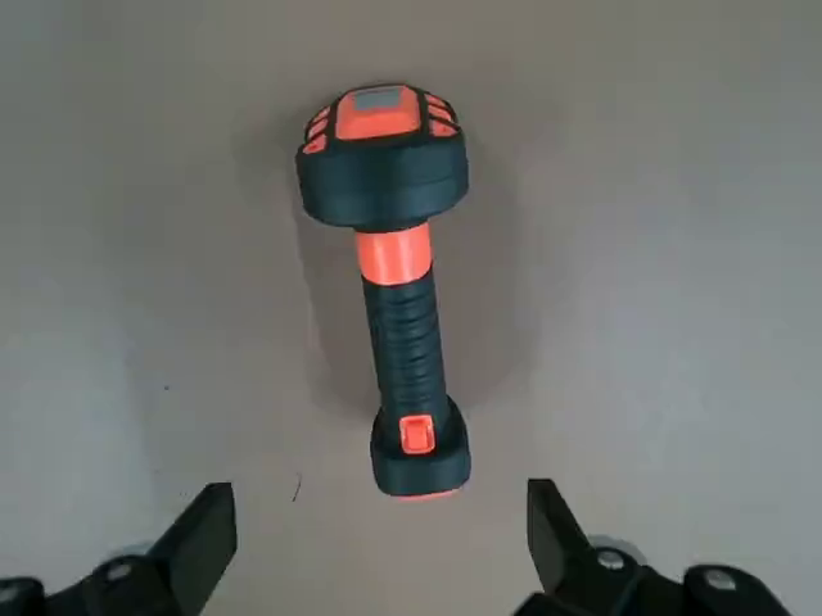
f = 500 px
What would it take, sideways and vertically, for the arm to point at the black-and-orange barcode scanner?
A. left by 3 millimeters, up by 107 millimeters
B. left by 3 millimeters, down by 107 millimeters
A
How far ahead along the tool axis is the black-and-orange barcode scanner from the TCP?
A. 61 millimeters
B. 39 millimeters
C. 97 millimeters
D. 155 millimeters
B
